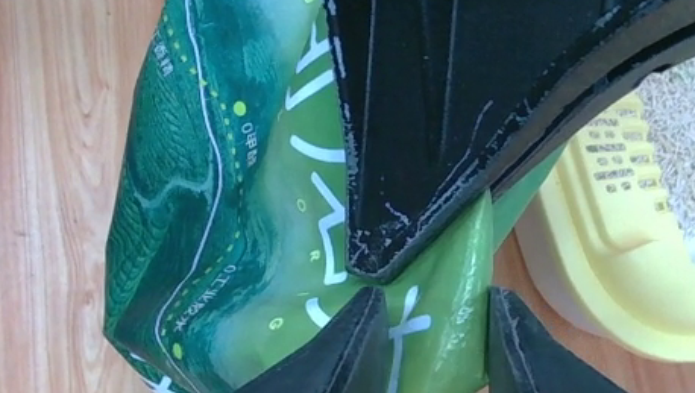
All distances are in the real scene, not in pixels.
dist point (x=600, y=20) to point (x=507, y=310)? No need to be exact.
2 in.
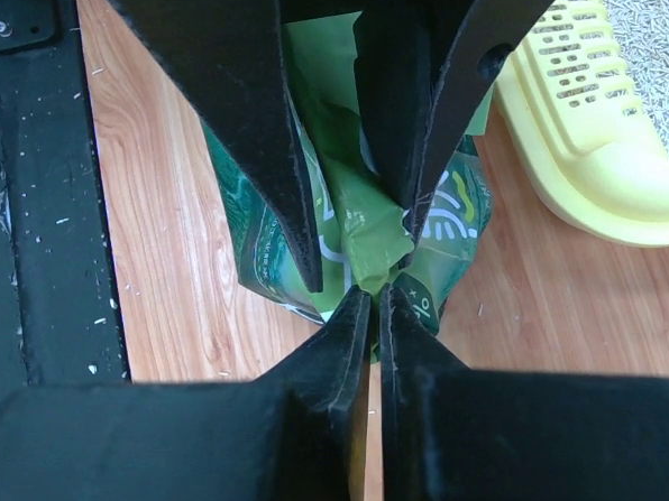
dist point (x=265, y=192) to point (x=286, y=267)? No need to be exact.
3 in.
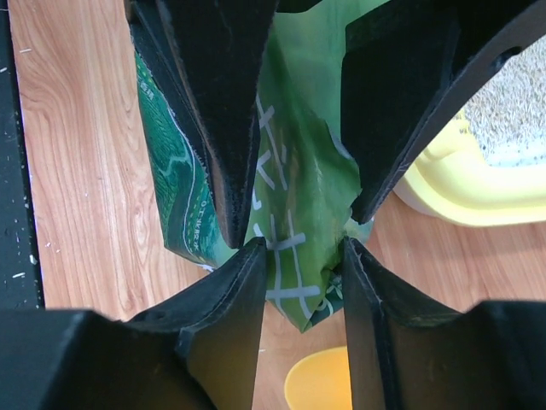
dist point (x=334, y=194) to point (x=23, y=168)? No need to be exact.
11 in.
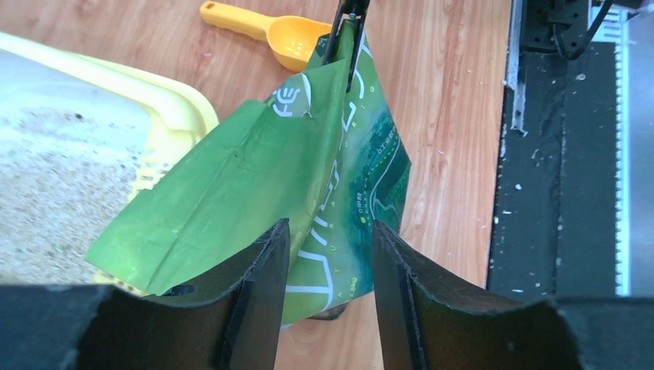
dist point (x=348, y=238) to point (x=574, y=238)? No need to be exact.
10 in.
